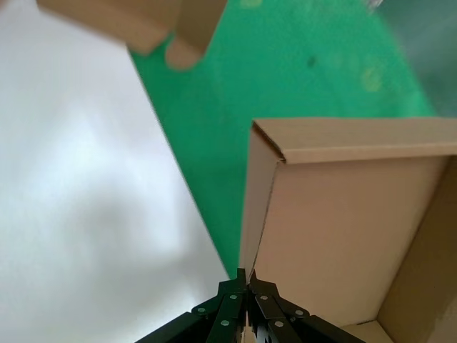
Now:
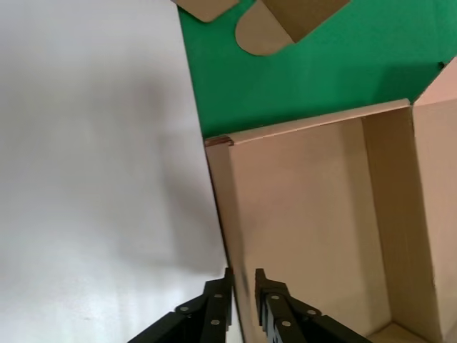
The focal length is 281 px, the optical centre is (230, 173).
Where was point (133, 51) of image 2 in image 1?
[107, 77]
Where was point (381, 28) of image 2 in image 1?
[260, 49]
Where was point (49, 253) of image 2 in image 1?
[72, 193]
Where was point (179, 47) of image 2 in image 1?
[134, 72]
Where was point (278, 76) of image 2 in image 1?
[200, 81]
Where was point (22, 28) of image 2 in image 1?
[44, 72]
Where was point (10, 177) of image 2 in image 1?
[44, 150]
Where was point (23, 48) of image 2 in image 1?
[45, 81]
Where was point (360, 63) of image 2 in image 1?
[252, 69]
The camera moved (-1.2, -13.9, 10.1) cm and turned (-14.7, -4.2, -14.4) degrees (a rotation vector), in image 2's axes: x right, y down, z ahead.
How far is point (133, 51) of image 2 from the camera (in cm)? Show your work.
Same point in image 1: (107, 77)
Lens distortion: small
With the camera's turn undone = (107, 77) rotated by (14.7, 4.2, 14.4) degrees = (155, -39)
Disparity in y = -39 - 51 = -90 px
Pixels from centre = -39 - 173 = -212 px
Depth = (focal length · move down - pixels from centre · move ahead) / disparity = (281 · (-13.9) - (-212) · 10.1) / (-90) = (-3905.9 - (-2141.2)) / (-90) = -1764.7 / (-90) = 19.6 cm
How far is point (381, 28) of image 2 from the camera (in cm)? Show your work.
Same point in image 1: (260, 49)
Lens distortion: small
With the camera's turn undone = (260, 49) rotated by (14.7, 4.2, 14.4) degrees = (333, -36)
Disparity in y = -36 - 28 = -64 px
Pixels from centre = -36 - 173 = -209 px
Depth = (focal length · move down - pixels from centre · move ahead) / disparity = (281 · (-13.9) - (-209) · 10.1) / (-64) = (-3905.9 - (-2110.9)) / (-64) = -1795 / (-64) = 28.0 cm
